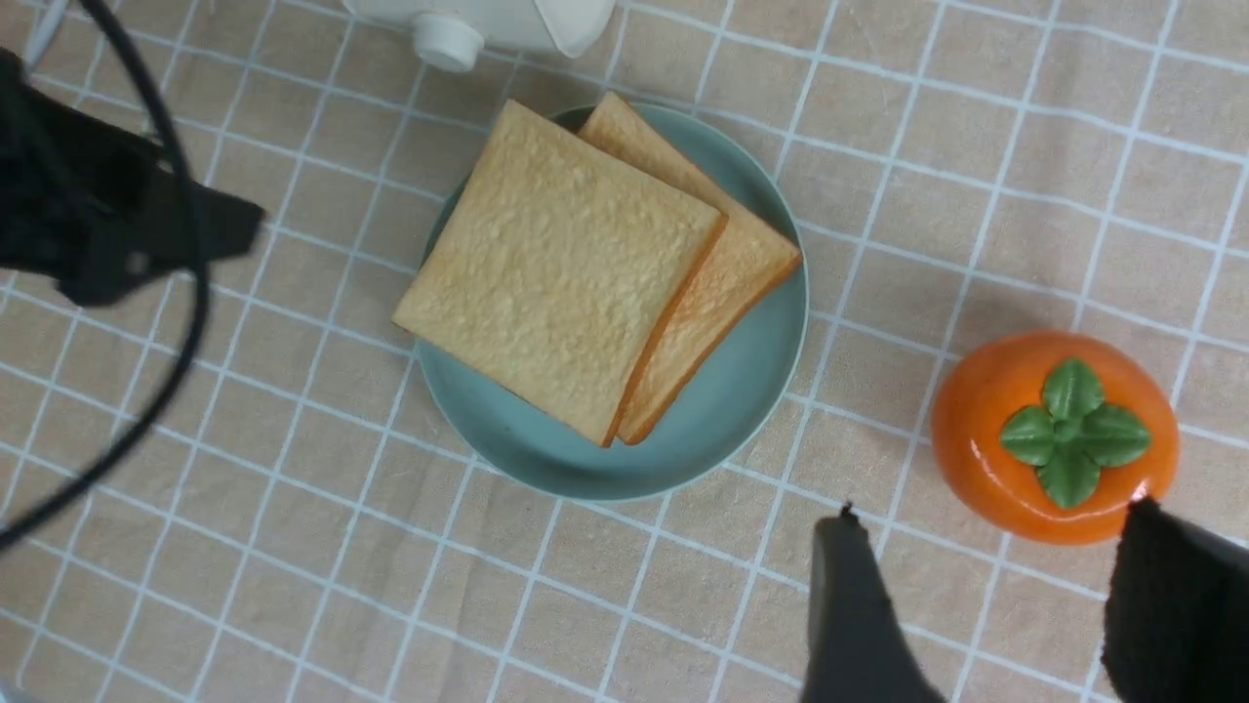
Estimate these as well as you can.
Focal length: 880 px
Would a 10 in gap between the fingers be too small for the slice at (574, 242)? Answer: No
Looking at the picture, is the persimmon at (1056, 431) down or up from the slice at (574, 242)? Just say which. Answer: Down
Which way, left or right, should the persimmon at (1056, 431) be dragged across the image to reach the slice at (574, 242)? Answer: Left
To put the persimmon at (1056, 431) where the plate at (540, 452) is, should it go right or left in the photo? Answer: Left
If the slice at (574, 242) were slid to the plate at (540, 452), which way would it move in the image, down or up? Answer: Down
